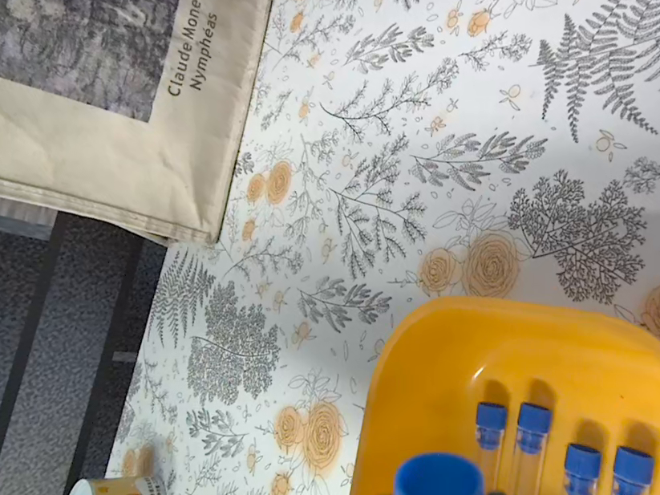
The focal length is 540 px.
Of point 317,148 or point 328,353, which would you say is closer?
point 328,353

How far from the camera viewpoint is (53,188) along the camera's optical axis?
0.557 meters

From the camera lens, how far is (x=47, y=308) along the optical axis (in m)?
0.688

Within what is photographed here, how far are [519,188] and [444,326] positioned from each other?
0.323 feet

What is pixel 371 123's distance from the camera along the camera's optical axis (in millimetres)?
424

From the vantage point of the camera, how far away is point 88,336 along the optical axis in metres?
0.715

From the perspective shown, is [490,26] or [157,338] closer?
[490,26]

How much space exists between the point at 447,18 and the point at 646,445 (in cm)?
29.2

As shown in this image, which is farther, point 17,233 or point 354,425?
point 17,233

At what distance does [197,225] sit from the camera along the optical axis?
59.3cm

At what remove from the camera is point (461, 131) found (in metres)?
0.346

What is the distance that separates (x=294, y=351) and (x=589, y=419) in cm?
24.9

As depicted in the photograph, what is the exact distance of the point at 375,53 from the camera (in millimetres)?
438

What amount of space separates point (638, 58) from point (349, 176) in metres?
0.232

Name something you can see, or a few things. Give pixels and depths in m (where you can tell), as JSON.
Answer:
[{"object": "yellow tray", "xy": [572, 350]}, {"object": "tote bag", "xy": [52, 8], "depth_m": 0.534}]

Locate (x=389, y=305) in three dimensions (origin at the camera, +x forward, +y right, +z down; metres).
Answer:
(0.367, 0.043, 0.036)

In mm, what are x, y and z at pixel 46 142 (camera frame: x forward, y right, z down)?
(548, -252, -92)

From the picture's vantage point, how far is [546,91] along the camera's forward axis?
29.8 centimetres
